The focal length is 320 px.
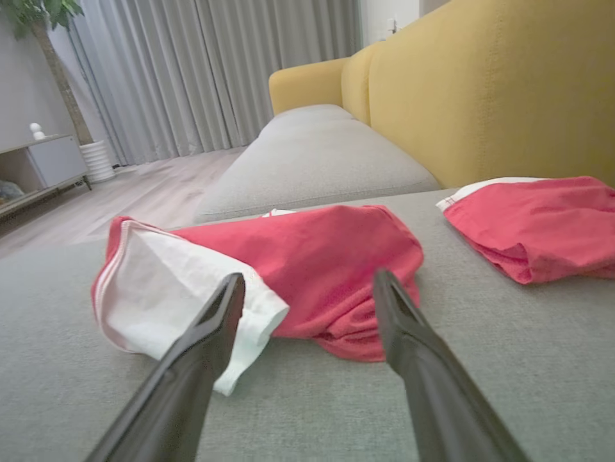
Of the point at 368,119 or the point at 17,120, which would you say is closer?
the point at 368,119

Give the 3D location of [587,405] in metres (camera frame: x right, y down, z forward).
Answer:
(0.155, 0.096, 0.163)

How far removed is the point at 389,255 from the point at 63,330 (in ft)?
1.00

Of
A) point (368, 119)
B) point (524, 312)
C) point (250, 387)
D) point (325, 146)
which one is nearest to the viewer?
point (250, 387)

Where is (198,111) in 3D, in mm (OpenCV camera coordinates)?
(-1235, -1338, 3663)

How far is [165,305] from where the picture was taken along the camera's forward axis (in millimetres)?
219

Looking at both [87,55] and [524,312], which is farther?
[87,55]

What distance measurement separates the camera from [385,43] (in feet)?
4.32

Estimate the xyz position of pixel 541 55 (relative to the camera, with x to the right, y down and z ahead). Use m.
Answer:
(0.374, -0.281, 0.518)

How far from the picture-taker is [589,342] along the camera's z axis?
0.20 m

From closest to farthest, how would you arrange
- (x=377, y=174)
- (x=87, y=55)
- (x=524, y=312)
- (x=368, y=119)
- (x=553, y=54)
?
1. (x=524, y=312)
2. (x=553, y=54)
3. (x=377, y=174)
4. (x=368, y=119)
5. (x=87, y=55)

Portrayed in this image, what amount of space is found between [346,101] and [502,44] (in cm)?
194.4

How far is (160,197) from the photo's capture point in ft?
7.34

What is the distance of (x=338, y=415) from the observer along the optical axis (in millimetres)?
181

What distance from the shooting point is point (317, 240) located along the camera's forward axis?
0.22 m

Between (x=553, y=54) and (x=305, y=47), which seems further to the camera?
(x=305, y=47)

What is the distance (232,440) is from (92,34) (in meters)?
4.42

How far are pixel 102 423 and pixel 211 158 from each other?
3453 millimetres

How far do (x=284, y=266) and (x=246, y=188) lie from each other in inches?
21.38

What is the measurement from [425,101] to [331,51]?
3.08 meters

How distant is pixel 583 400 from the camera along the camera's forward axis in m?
0.17

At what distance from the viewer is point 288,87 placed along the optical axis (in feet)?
9.14

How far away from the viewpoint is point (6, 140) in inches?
97.66
